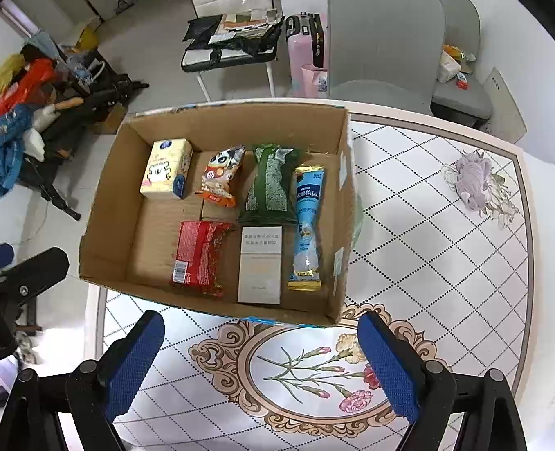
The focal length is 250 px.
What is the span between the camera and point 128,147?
1.152 feet

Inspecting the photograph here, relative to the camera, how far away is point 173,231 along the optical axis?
381 mm

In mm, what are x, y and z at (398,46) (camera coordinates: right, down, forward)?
(411, -594, 606)

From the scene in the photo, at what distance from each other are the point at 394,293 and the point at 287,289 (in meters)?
0.156

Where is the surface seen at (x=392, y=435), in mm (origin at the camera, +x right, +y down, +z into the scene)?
(192, 324, 263)

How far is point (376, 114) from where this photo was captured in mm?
408

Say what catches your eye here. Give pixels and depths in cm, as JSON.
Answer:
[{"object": "green packet", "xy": [271, 184], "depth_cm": 33.1}, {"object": "yellow tissue pack", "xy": [166, 169], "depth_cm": 35.7}, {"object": "white box", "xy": [261, 265], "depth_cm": 33.4}, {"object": "orange panda snack bag", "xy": [221, 176], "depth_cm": 34.9}, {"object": "lilac soft toy", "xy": [470, 182], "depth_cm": 31.8}, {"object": "red packet", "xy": [201, 257], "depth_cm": 33.0}]

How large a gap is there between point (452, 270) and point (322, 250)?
0.717 ft

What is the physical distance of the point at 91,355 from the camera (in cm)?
34.4

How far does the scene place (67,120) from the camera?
1.067m

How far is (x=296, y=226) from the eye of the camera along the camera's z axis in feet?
1.131

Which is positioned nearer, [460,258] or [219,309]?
[219,309]

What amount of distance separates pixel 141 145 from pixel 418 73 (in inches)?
34.85

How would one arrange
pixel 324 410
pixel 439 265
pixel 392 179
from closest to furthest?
pixel 324 410 < pixel 439 265 < pixel 392 179

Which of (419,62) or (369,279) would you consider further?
(419,62)

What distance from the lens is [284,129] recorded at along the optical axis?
344 millimetres

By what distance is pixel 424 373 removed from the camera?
0.067 metres

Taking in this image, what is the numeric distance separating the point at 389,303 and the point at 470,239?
0.612 ft
